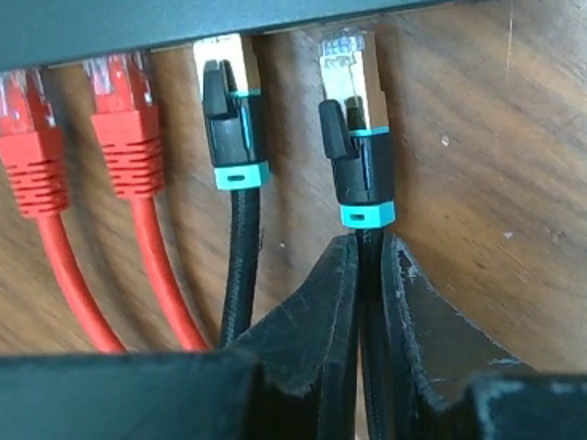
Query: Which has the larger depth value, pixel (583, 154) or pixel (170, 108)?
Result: Looks like pixel (170, 108).
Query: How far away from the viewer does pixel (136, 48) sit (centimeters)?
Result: It's roughly 13.8cm from the lens.
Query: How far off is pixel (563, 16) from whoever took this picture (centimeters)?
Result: Depth: 12.8cm.
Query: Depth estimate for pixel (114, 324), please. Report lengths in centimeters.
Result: Looks like 19.0cm.
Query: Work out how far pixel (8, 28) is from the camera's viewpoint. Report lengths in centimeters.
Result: Roughly 14.4cm from the viewpoint.
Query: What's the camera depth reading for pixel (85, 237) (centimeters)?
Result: 18.5cm or so.
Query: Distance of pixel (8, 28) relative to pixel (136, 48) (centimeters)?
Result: That's roughly 3.0cm.
